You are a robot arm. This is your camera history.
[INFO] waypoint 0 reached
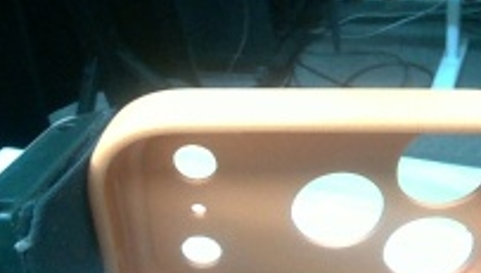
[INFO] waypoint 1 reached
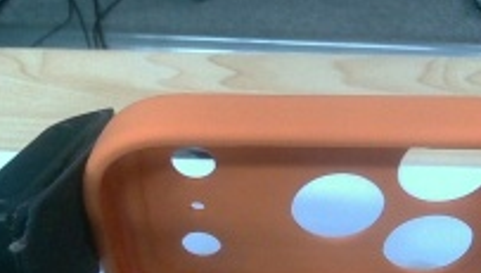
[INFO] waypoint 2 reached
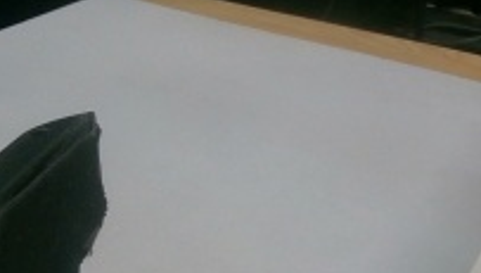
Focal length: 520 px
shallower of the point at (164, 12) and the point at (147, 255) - the point at (147, 255)
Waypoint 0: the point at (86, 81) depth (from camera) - 1.598 metres
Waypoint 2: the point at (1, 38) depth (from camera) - 0.562 metres
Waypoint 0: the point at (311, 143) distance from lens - 0.081 metres
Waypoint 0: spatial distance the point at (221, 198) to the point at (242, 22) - 1.575 metres
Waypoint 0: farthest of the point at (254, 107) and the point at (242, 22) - the point at (242, 22)
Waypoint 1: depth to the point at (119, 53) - 0.337 metres
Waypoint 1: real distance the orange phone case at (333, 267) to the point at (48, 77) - 0.277 metres
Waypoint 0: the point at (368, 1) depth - 2.192 metres
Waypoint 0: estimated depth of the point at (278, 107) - 0.076 metres
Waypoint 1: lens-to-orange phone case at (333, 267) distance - 0.093 metres
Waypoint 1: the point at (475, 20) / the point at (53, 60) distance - 1.198 metres
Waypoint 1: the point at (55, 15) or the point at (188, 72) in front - the point at (188, 72)
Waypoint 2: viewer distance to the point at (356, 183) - 0.321 metres
